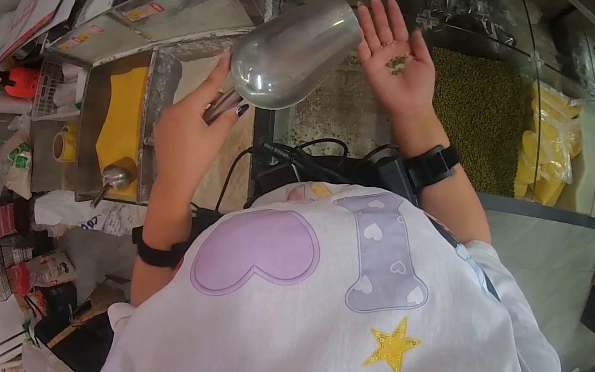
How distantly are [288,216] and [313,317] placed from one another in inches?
2.65

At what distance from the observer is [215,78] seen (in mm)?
223

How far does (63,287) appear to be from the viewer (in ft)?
4.710

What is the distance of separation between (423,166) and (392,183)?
0.041m

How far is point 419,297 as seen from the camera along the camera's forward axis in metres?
0.133

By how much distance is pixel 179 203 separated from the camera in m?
0.238

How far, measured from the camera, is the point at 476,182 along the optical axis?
0.482m

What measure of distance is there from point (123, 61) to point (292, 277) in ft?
2.742

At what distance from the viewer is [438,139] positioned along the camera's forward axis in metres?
0.264

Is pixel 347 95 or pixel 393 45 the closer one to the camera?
pixel 393 45

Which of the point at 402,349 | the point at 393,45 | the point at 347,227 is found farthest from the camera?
the point at 393,45

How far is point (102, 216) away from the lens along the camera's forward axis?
1.186 m

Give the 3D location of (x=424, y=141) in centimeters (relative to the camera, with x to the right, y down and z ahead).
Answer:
(14.2, -5.1, 26.6)

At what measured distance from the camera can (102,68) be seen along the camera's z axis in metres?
0.626

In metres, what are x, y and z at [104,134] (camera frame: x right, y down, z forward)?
(-0.611, -0.180, 0.663)

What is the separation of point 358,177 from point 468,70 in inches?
17.49

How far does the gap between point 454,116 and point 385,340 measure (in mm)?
536

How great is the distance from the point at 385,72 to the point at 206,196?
0.523 m

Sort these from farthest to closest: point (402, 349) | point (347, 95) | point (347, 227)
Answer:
point (347, 95) > point (347, 227) > point (402, 349)

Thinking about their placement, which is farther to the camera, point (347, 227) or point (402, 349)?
point (347, 227)

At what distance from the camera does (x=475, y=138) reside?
1.628 feet

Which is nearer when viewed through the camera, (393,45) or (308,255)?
(308,255)

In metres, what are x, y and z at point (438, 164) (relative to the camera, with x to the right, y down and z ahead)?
(0.154, -0.026, 0.258)
